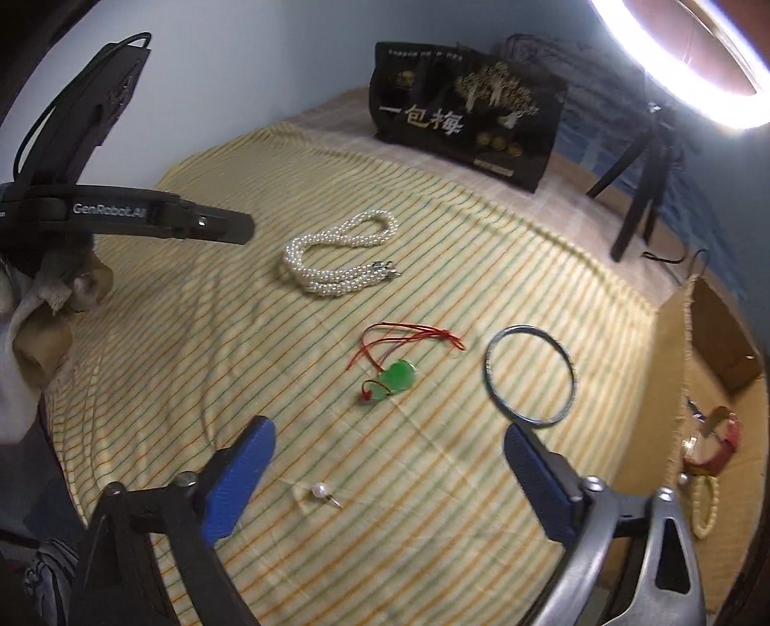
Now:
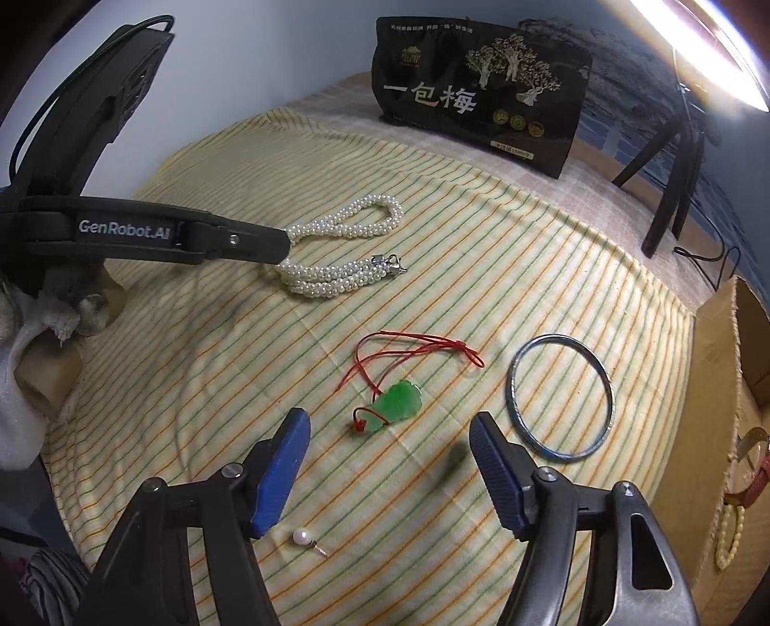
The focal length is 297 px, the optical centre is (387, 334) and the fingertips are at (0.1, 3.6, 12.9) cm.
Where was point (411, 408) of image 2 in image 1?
[408, 382]
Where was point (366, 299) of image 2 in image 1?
[369, 297]
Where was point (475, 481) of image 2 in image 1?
[460, 440]
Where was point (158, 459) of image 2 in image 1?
[183, 436]
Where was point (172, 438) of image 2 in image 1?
[198, 417]
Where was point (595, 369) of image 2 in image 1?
[559, 353]
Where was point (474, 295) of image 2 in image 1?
[457, 294]
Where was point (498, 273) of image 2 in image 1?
[477, 276]
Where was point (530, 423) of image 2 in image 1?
[504, 395]
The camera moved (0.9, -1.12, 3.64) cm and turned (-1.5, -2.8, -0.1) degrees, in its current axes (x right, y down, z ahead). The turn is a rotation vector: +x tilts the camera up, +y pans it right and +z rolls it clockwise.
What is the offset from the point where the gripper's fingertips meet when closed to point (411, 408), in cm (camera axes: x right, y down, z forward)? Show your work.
Same point in image 1: (408, 382)
Lens distortion: small
Corrected for the turn = (408, 382) rotated by (1.5, 2.8, 0.1) degrees = (422, 374)
Parallax in y = 374 - 408 = -34 px
Pixels from centre = 374 - 334 = 40 px
Depth = (focal length * move down - pixels from centre * move ahead) / parallax = (297 * (-1.12) - 40 * 3.64) / (-34) = (-332.64 - 145.6) / (-34) = -478.24 / (-34) = 14.1 cm
Right of the camera = (x - centre x) * depth / focal length = (411 - 387) * 14.1 / 297 = 1.1 cm
Down from the camera = (y - centre y) * depth / focal length = (408 - 334) * 14.1 / 297 = 3.5 cm
Offset = (right, down, depth) - fingertips = (1.1, 3.5, 14.1) - (0.1, 3.6, 12.9) = (1.0, -0.1, 1.2) cm
Between the fingers? maybe
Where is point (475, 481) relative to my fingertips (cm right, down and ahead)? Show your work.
Same point in image 1: (460, 440)
Lens distortion: too large to triangulate
Estimated depth: about 11.7 cm
Right of the camera: about 3.9 cm
Down from the camera: about 6.6 cm
Offset = (right, down, depth) - fingertips = (3.9, 6.6, 11.7) - (0.1, 3.6, 12.9) = (3.8, 3.0, -1.2) cm
Between the fingers? no
